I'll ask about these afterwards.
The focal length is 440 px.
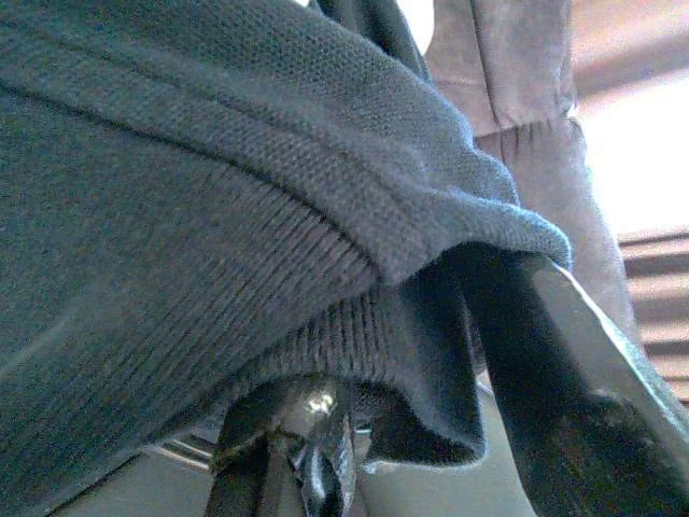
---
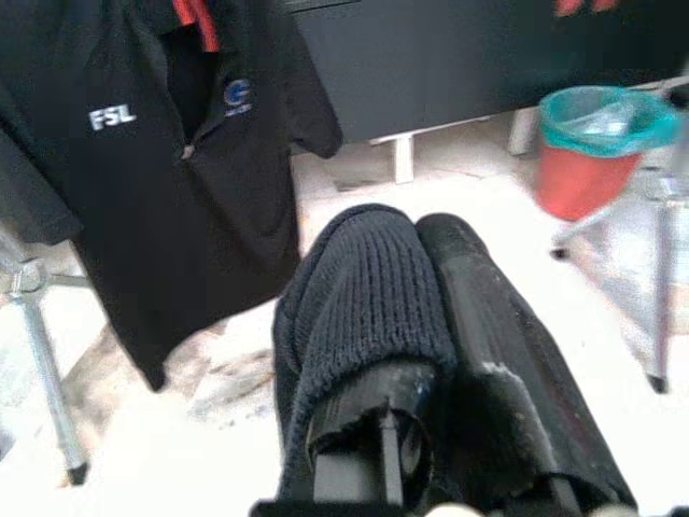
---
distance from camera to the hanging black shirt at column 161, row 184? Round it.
55 cm
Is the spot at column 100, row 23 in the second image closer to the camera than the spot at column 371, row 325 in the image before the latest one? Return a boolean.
false
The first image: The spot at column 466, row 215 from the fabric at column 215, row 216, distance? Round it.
4 cm
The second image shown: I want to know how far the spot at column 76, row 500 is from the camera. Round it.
75 cm
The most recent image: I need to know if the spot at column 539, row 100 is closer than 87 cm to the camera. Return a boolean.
false
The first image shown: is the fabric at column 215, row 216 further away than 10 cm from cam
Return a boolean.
false
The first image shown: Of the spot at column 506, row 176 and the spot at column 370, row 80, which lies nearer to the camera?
the spot at column 370, row 80
